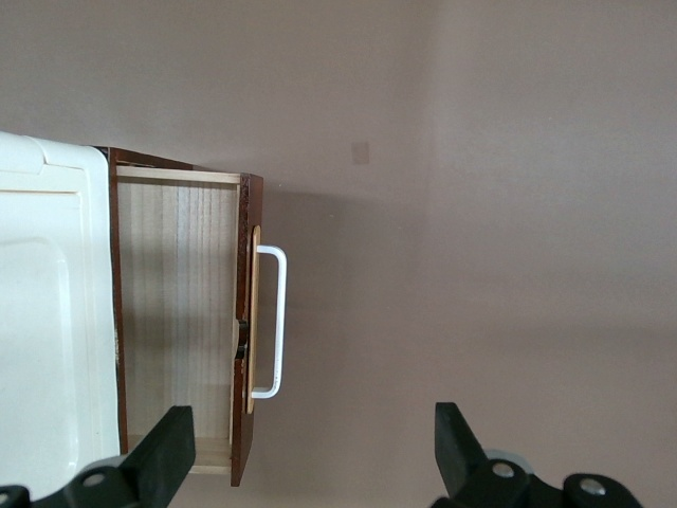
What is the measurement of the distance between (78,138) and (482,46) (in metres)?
0.56

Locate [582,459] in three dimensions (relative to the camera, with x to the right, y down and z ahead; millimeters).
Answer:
(377, 313, 638)

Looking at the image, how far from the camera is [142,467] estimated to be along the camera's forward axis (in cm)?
11.1

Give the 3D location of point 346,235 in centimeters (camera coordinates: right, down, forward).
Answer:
(0.6, -3.5, 57.9)

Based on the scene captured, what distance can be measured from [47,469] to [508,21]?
0.67 metres

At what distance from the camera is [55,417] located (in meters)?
0.31

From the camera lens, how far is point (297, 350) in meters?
0.61

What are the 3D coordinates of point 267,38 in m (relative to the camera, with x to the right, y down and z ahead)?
(-0.098, -0.290, 0.534)

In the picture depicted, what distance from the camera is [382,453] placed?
0.64 meters

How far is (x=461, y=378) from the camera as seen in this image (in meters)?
0.61

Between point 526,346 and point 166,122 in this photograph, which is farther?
point 526,346

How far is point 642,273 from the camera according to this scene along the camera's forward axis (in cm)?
58.6

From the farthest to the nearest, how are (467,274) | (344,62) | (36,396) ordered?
(467,274) > (344,62) > (36,396)

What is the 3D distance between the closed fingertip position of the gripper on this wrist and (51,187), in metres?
0.26

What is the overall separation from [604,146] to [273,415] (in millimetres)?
612

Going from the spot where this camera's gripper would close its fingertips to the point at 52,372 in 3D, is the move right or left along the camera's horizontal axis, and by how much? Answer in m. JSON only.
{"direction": "left", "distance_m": 0.203}

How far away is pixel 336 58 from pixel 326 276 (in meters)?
0.29

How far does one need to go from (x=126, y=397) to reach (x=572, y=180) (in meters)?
0.61

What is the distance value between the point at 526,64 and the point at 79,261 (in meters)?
0.56

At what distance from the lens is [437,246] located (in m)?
0.58

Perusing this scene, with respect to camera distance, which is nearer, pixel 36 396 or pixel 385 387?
pixel 36 396

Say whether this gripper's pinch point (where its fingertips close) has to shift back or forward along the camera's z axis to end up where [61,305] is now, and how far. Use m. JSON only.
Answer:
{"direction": "forward", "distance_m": 0.147}

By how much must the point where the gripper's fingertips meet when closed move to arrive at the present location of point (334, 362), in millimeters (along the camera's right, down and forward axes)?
(2, 100, 448)

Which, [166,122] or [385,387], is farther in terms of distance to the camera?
[385,387]

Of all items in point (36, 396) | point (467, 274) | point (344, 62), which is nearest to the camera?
point (36, 396)

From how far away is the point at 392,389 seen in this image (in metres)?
0.62

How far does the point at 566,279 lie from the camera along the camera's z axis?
588 mm
